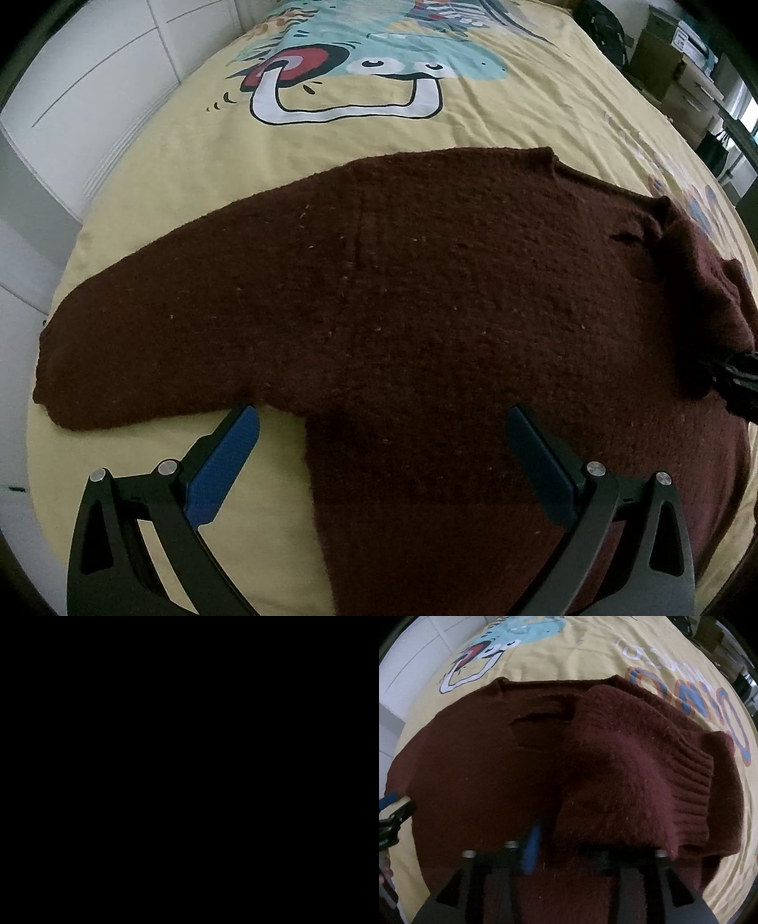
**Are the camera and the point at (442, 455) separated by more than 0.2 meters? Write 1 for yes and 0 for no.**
0

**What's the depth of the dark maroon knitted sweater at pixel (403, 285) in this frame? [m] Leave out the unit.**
0.168

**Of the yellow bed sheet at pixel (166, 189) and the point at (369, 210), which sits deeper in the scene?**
yellow bed sheet at pixel (166, 189)

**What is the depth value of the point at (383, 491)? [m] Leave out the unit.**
0.133

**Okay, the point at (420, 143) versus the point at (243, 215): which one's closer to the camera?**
point at (243, 215)

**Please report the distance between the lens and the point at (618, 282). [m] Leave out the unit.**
0.167

